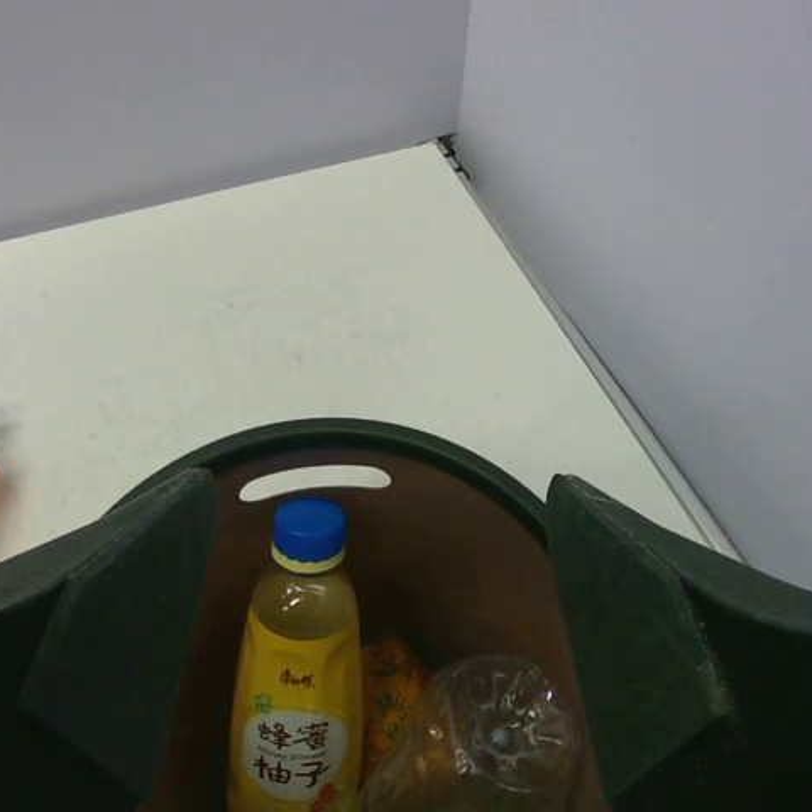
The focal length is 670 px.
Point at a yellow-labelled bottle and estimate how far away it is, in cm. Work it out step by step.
Position in the image: (296, 719)
Opposite edges: (241, 653), (359, 658)
Size in the image = sqrt((359 - 241)^2 + (658 - 653)^2) = 118 px
Physical size ≈ 5.2 cm
Distance = focal length * physical size / size in the image = 670 * 5.2 / 118 = 29.5 cm
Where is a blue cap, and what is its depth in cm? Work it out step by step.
Position in the image: (312, 525)
Opposite edges: (308, 498), (308, 570)
Size in the image = 570 - 498 = 72 px
Physical size ≈ 3.0 cm
Distance = focal length * physical size / size in the image = 670 * 3.0 / 72 = 27.9 cm
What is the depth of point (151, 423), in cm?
53.9
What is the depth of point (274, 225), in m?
0.673
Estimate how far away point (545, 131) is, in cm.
60.6
